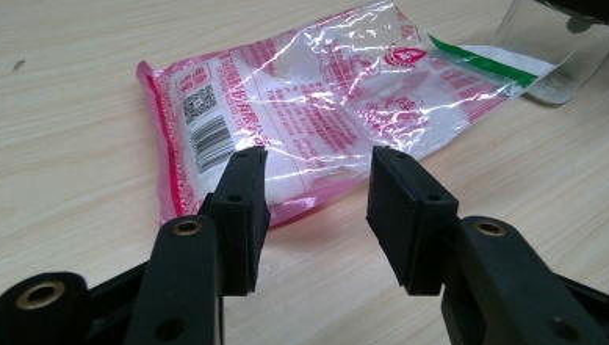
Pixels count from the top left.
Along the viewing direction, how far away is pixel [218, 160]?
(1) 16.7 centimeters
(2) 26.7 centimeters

1

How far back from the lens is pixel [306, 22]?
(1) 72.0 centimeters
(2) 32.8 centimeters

2

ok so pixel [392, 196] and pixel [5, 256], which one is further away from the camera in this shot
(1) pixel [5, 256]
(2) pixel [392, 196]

1

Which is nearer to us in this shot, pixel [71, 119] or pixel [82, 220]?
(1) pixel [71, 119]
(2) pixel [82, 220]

2

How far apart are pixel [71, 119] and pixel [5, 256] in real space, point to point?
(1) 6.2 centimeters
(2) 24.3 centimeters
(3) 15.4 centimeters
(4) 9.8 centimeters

4

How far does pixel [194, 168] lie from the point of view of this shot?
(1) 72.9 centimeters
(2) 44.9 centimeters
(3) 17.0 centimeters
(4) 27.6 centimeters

3

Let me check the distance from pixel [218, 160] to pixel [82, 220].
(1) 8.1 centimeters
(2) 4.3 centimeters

1

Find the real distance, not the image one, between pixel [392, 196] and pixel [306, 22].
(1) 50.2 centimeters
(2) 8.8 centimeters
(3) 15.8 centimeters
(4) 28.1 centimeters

4

